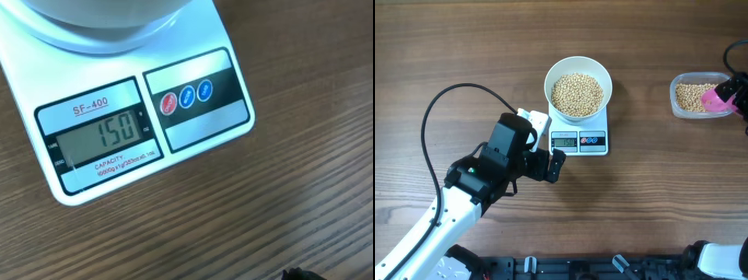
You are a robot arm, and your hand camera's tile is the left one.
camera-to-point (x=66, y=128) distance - 8.0 inches.
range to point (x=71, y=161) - 8.0 inches.
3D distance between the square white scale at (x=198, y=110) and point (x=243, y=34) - 3.5 inches.
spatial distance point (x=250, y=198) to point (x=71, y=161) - 5.2 inches.
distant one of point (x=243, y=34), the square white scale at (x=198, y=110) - Point (x=243, y=34).
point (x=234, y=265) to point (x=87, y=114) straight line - 5.7 inches.
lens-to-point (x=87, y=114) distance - 8.2 inches.
